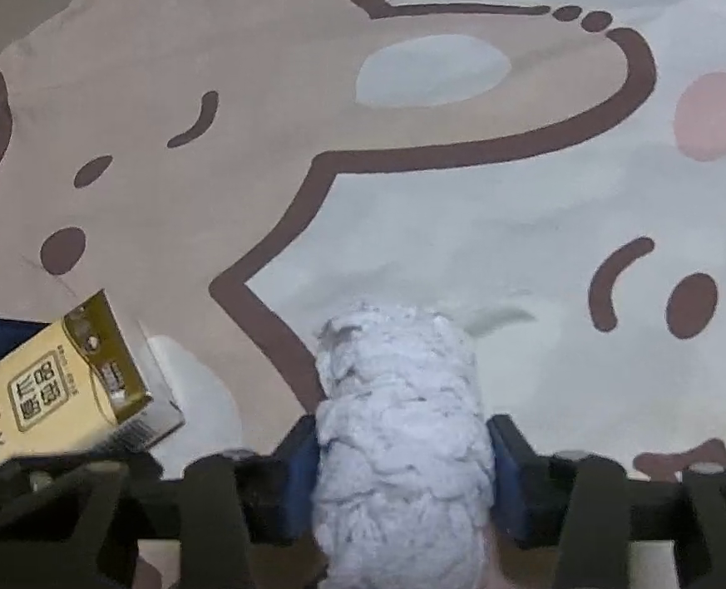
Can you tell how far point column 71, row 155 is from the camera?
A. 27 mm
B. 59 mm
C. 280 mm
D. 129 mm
C
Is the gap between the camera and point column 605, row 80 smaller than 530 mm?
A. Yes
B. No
A
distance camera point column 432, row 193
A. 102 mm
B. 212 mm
B
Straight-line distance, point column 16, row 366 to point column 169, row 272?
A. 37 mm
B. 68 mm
B
